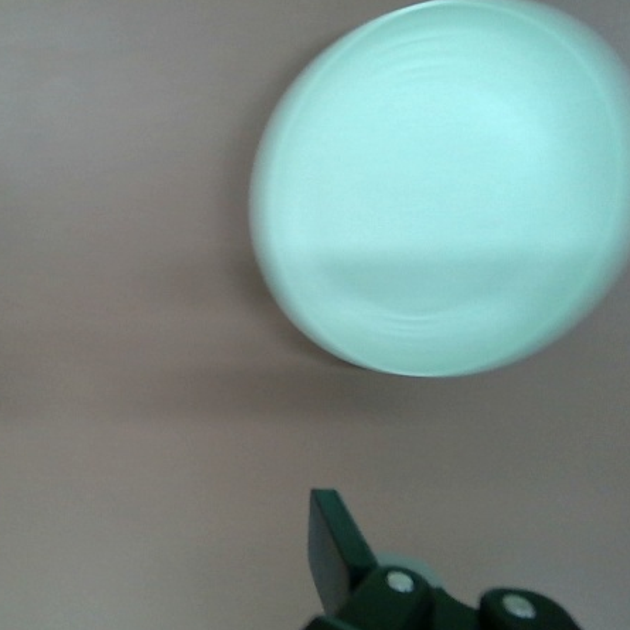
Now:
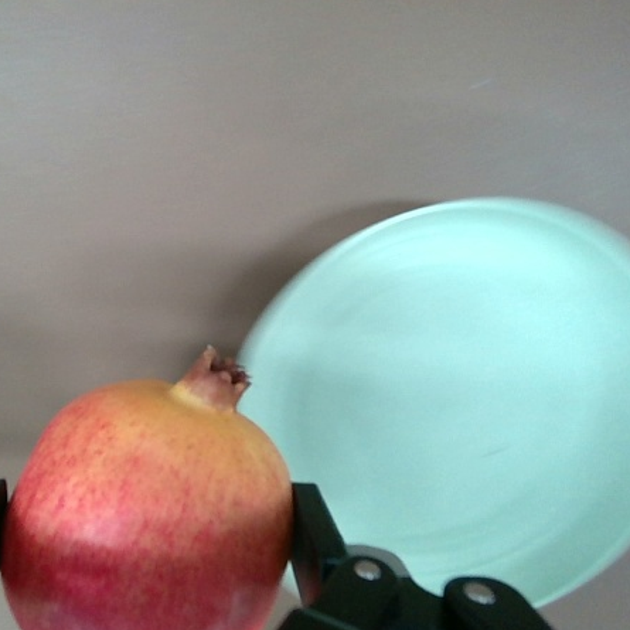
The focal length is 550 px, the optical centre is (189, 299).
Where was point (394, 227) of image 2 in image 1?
[355, 46]
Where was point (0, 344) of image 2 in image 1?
[68, 194]
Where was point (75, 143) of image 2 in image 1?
[103, 26]
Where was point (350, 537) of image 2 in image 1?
[360, 311]
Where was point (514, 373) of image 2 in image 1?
[474, 156]
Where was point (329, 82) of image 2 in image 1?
out of view
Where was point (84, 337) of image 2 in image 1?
[129, 179]
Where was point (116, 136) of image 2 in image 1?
[133, 15]
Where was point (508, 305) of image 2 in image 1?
[460, 100]
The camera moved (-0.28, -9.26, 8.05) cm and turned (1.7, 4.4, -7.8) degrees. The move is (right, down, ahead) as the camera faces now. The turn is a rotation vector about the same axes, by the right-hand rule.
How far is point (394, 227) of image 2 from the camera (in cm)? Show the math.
Match in image 1: (355, 46)
Lens distortion: small
Without the rotation = (355, 46) rotated by (-1.7, -4.4, 7.8) degrees = (339, 92)
Shift in y = 92 - 227 = -135 px
Pixels from centre = 92 - 299 = -207 px
Depth = (focal length * move down - pixels from centre * move ahead) / shift = (550 * (-9.26) - (-207) * 8.05) / (-135) = (-5093 - (-1666.35)) / (-135) = -3426.65 / (-135) = 25.4 cm
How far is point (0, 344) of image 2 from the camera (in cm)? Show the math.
Match in image 1: (68, 194)
Lens distortion: small
Without the rotation = (68, 194) rotated by (-1.7, -4.4, 7.8) degrees = (38, 190)
Shift in y = 190 - 344 = -154 px
Pixels from centre = 190 - 299 = -109 px
Depth = (focal length * move down - pixels from centre * move ahead) / shift = (550 * (-9.26) - (-109) * 8.05) / (-154) = (-5093 - (-877.45)) / (-154) = -4215.55 / (-154) = 27.4 cm
